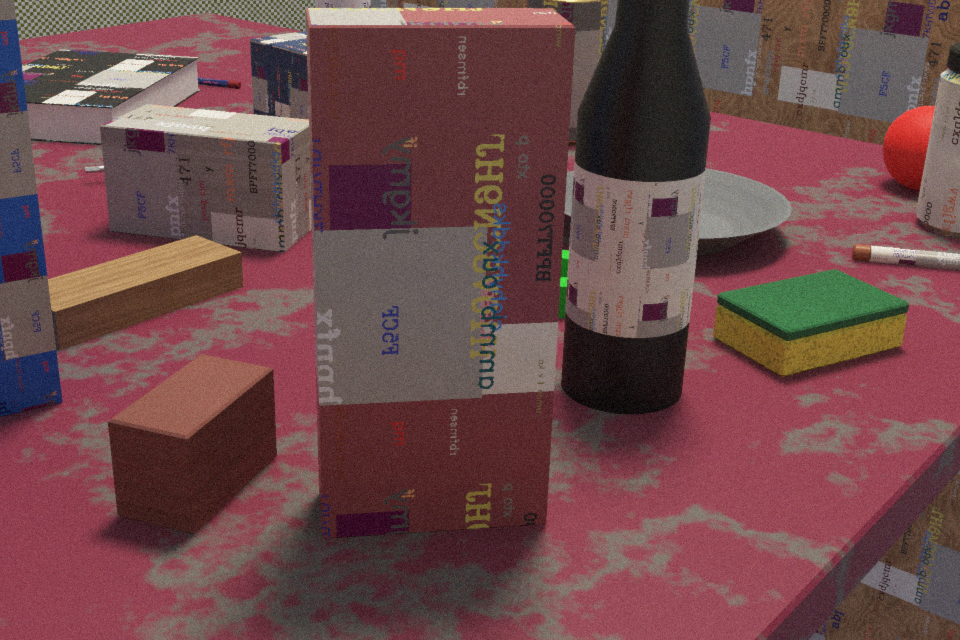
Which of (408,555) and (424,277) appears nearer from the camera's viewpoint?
(424,277)

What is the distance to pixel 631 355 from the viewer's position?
0.571 meters

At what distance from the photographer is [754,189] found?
851mm

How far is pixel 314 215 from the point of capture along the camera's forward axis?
0.426 m

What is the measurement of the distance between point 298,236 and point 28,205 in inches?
10.42

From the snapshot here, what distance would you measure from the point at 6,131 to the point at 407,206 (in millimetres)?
201

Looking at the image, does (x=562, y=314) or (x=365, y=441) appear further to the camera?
(x=562, y=314)

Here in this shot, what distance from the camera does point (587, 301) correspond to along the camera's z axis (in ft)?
1.872

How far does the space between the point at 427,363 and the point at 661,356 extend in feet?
0.520

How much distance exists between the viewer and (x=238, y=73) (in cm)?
123.3

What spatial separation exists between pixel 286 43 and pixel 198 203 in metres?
0.291

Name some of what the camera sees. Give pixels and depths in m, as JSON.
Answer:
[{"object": "book", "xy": [100, 90], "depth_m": 1.017}, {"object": "box", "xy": [436, 262], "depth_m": 0.441}]

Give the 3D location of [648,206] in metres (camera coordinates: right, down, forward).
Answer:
(0.074, -0.050, 0.542)

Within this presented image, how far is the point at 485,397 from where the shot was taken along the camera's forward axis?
0.466 m

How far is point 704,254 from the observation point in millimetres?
787

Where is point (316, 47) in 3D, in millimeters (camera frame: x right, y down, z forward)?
(-54, -90, 404)

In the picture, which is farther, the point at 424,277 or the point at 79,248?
the point at 79,248

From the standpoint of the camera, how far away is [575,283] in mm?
576
